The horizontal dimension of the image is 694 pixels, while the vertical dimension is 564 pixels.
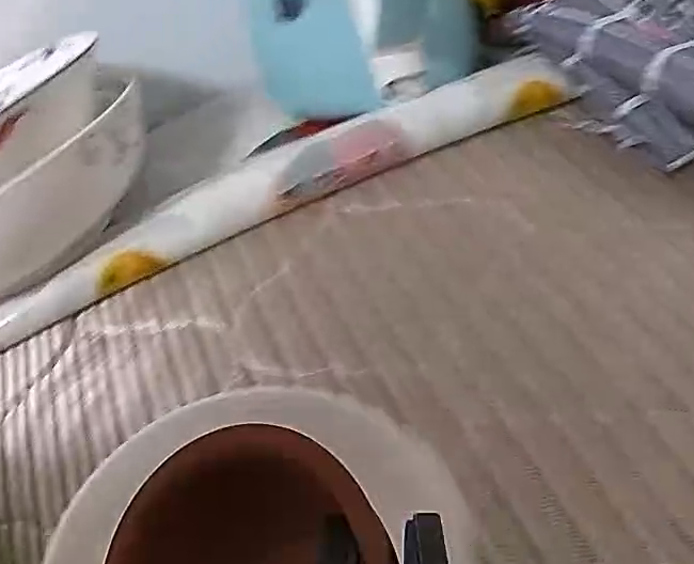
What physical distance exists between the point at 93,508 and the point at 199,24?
38.8 centimetres

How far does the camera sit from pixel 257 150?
16.42 inches

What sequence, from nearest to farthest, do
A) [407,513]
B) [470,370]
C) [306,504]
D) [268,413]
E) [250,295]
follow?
[306,504] < [407,513] < [268,413] < [470,370] < [250,295]

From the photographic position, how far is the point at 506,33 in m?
0.42

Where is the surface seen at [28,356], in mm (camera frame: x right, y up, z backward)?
(-171, -35, -322)

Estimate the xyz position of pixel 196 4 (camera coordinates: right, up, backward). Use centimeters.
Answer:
(-11.2, 20.9, -45.3)

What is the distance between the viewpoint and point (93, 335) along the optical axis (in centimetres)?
32.2

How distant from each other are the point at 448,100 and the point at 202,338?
0.612 ft

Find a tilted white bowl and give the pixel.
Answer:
[283,417]

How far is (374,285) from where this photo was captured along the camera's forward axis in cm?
30.2

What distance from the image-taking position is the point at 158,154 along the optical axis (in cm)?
44.5

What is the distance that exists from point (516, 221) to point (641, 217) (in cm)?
6.3

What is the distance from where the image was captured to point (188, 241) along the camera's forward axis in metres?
0.34

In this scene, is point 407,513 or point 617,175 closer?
point 407,513

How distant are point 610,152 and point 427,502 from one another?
0.26 meters

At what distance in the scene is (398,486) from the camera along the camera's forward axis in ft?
0.55

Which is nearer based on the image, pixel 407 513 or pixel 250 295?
pixel 407 513

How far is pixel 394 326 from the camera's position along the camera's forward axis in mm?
281
